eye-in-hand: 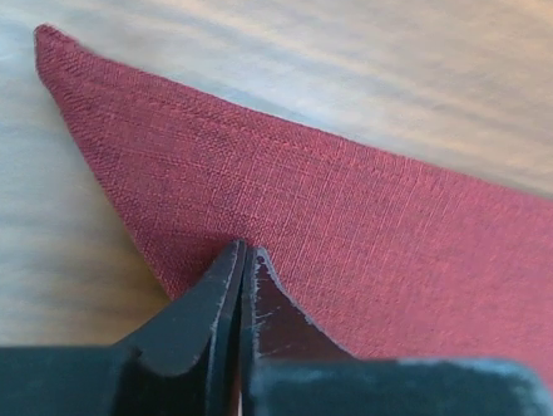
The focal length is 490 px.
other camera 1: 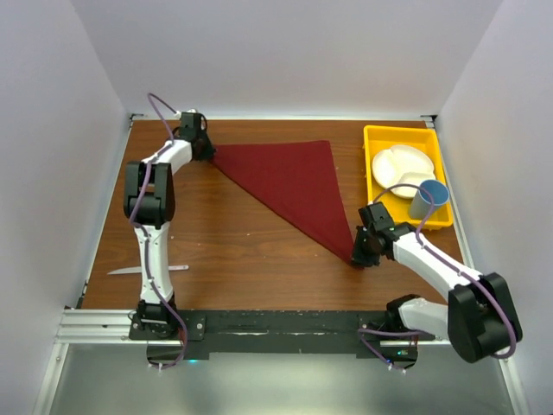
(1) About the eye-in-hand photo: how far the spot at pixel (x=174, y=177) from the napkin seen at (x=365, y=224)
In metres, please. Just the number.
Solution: 0.065
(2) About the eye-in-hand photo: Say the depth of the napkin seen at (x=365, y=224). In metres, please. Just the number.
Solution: 0.163
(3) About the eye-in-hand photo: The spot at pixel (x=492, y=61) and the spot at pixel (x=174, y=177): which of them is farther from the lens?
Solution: spot at pixel (x=492, y=61)
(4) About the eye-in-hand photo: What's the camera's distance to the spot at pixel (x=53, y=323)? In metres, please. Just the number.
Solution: 0.140
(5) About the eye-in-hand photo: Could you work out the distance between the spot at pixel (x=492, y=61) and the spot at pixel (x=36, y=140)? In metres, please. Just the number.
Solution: 0.150
